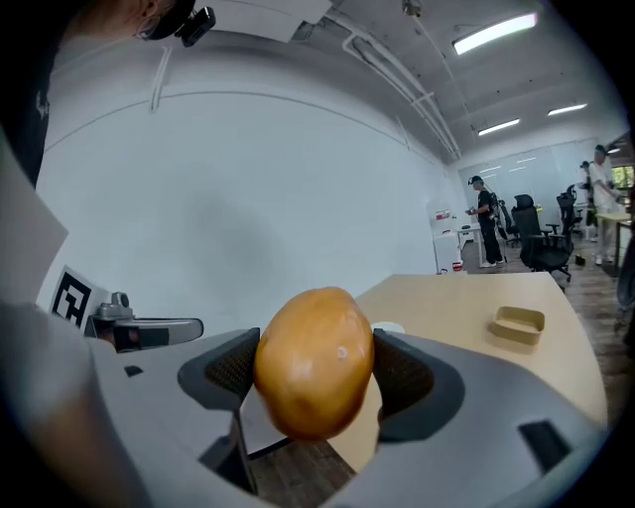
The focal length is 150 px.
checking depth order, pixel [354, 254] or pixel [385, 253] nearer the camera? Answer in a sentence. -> The nearer one is pixel [354, 254].
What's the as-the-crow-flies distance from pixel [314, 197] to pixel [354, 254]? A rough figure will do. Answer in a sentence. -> It's about 0.39 meters.
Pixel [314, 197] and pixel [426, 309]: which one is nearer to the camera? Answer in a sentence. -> Pixel [426, 309] is the nearer one.
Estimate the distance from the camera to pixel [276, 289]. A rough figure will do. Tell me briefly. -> Roughly 0.61 meters from the viewpoint.
